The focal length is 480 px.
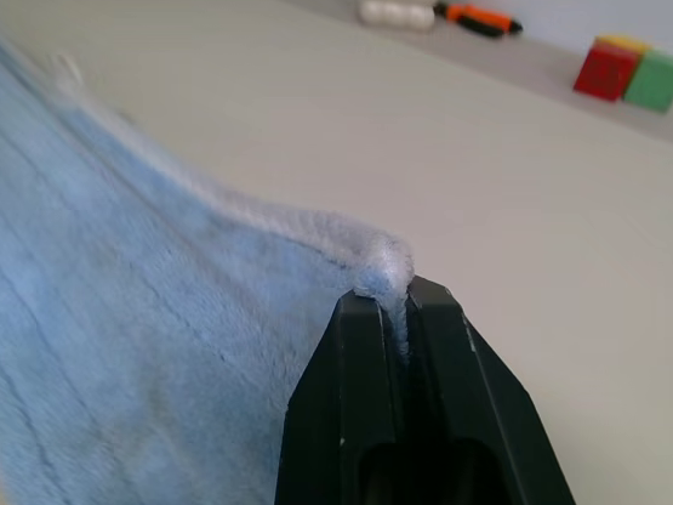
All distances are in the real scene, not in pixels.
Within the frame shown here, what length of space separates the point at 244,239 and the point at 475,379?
82mm

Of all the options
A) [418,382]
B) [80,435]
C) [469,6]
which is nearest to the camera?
[418,382]

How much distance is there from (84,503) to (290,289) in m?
0.058

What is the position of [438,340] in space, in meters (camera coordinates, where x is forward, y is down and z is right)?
(0.069, 0.013, 0.015)

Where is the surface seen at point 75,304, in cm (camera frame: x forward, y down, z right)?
(12.3, 1.3, -6.7)

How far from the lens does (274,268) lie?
0.121 meters

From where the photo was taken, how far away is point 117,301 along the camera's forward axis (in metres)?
0.122

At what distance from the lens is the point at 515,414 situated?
62mm

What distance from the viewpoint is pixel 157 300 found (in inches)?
4.69

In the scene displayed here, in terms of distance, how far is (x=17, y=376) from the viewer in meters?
0.108

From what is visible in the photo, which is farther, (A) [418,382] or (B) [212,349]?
(B) [212,349]

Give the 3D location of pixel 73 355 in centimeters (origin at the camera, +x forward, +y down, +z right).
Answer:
(11.1, 2.4, -6.1)

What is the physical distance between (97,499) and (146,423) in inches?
0.61

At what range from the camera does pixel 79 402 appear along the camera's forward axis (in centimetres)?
10.1

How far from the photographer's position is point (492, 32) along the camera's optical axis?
1.846 ft

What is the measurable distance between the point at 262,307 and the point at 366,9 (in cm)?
50.7

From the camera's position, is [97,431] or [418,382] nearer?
[418,382]

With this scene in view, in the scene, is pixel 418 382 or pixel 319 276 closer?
pixel 418 382

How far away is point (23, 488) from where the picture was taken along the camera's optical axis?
3.47 inches

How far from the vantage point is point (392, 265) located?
0.090 m

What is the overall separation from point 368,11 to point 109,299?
0.503m

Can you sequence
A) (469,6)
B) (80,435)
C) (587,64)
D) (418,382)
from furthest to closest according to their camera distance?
1. (469,6)
2. (587,64)
3. (80,435)
4. (418,382)
